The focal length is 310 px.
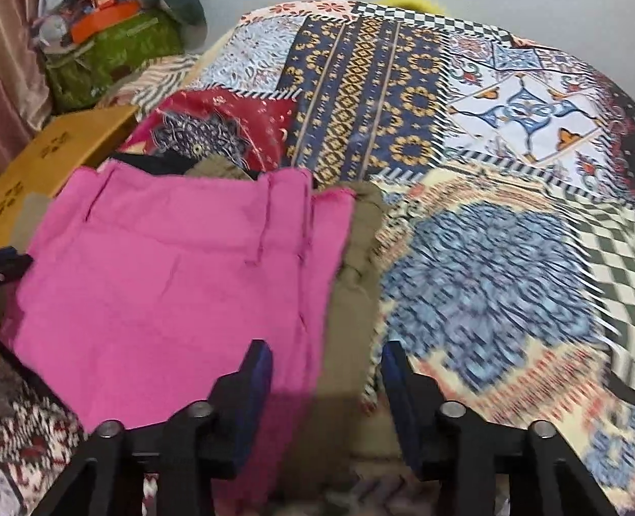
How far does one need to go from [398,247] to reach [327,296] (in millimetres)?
82

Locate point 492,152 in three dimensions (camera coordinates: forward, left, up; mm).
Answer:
(230, -149, 93)

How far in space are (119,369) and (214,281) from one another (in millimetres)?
65

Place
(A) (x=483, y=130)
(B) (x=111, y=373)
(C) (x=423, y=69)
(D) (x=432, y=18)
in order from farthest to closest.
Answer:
(D) (x=432, y=18), (C) (x=423, y=69), (A) (x=483, y=130), (B) (x=111, y=373)

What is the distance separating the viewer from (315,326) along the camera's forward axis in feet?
0.426

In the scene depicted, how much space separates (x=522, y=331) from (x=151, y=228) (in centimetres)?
20.0

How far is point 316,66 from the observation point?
0.323m

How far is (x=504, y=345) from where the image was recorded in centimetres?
11.4

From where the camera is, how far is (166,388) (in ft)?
0.376

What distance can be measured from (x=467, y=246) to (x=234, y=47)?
0.399m

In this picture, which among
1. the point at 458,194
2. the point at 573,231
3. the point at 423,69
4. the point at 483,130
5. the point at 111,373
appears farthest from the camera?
the point at 423,69

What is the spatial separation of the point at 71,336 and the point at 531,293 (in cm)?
23.9

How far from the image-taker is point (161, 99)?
545 mm

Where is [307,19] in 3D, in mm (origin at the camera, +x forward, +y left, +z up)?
(344, 16, 331)

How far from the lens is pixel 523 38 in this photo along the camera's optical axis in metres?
0.316

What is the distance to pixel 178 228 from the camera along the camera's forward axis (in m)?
0.164

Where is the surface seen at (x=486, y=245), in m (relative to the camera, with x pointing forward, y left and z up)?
(0.161, -0.097, 0.008)

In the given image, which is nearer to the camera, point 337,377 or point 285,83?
point 337,377

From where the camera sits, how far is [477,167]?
0.744 feet

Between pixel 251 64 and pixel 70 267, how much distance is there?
12.16 inches

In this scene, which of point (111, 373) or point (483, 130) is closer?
point (111, 373)

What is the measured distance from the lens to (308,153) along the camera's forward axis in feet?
0.995

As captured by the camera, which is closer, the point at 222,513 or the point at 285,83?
the point at 222,513
